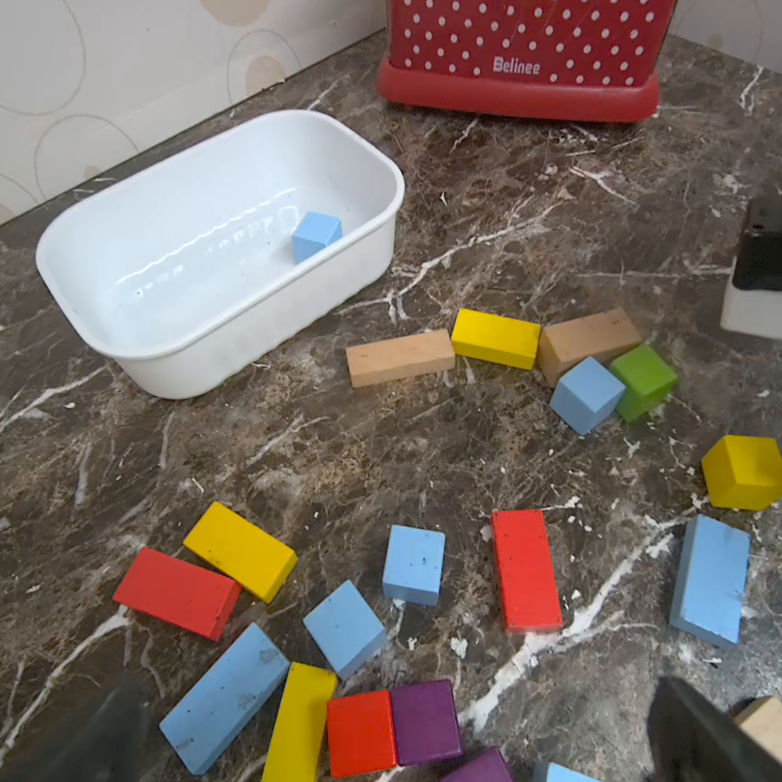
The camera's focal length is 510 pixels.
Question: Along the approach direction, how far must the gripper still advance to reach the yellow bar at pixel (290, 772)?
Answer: 7.7 centimeters in the pointing direction.

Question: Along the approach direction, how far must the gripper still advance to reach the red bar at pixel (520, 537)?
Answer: 16.4 centimeters in the pointing direction.

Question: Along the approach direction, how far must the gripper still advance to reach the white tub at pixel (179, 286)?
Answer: 34.7 centimeters in the pointing direction.

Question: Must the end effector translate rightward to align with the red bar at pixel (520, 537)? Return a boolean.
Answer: true

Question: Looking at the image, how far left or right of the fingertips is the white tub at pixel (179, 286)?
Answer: 17.7 centimeters left.

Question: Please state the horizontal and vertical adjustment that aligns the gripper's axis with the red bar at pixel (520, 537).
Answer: It's 6.9 centimeters right and 9.9 centimeters down.

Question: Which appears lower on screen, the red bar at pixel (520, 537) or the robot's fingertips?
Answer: In the photo, the robot's fingertips appear lower than the red bar at pixel (520, 537).

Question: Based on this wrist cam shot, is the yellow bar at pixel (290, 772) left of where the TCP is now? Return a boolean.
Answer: true

